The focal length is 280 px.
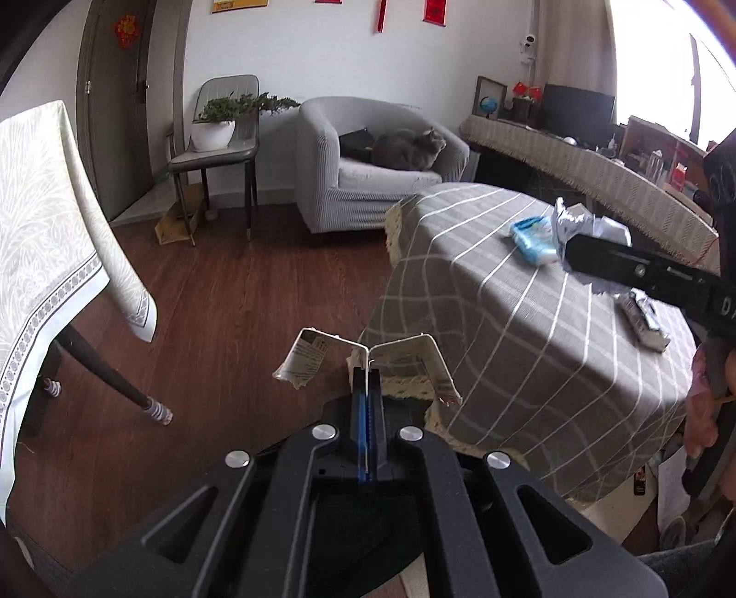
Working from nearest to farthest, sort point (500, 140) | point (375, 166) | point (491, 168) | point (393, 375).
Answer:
point (393, 375)
point (375, 166)
point (500, 140)
point (491, 168)

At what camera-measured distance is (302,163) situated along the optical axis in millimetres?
1049

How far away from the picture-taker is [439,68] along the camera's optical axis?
120.4cm

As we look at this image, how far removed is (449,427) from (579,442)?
118 millimetres

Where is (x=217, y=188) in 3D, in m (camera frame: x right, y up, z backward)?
(-0.883, 0.691, -1.414)

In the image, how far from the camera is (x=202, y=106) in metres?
1.008

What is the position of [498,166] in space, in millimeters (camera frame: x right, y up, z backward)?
(800, 837, -1423)

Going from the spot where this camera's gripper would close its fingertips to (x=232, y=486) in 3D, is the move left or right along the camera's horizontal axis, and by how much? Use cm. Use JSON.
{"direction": "left", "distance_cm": 3.2}

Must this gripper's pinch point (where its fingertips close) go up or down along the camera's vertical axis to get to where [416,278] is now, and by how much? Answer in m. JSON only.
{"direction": "up", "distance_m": 0.059}

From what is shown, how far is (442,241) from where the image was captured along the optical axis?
9.80 inches

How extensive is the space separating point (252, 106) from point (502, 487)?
1.471m

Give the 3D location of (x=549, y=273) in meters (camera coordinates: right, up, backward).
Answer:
(0.183, 0.031, -0.238)

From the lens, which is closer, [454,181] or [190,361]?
[190,361]

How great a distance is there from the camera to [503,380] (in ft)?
0.606

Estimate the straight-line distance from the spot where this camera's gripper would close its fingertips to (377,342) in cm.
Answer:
18.8

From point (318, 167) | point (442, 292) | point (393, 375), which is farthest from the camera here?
point (318, 167)

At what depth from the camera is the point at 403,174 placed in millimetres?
1056

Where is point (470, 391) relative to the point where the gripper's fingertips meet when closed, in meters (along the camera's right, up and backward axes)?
(0.083, -0.034, -0.075)

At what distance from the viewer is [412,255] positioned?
27.1 centimetres

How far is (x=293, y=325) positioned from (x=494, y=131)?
146.9 centimetres

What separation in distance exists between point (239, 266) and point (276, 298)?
0.273m

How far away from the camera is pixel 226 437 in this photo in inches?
21.79

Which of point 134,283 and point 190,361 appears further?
point 190,361

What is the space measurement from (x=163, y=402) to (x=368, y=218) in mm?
999

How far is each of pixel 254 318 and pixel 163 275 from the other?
543 millimetres

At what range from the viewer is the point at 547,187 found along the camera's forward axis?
1.399 meters

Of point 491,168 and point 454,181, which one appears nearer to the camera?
point 454,181
